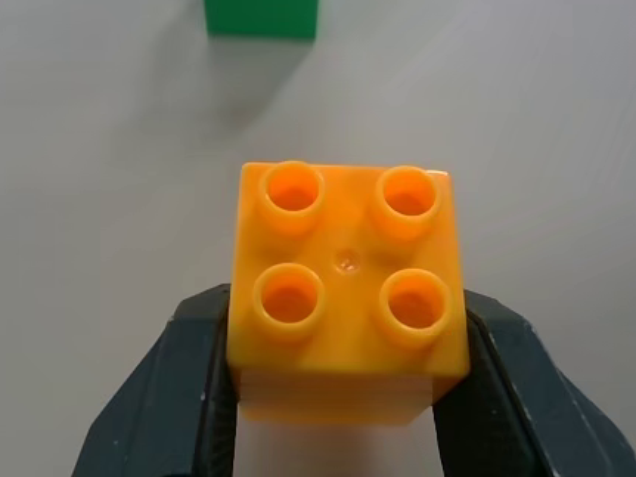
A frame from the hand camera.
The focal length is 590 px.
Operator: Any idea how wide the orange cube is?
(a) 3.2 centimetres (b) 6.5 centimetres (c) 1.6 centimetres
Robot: a
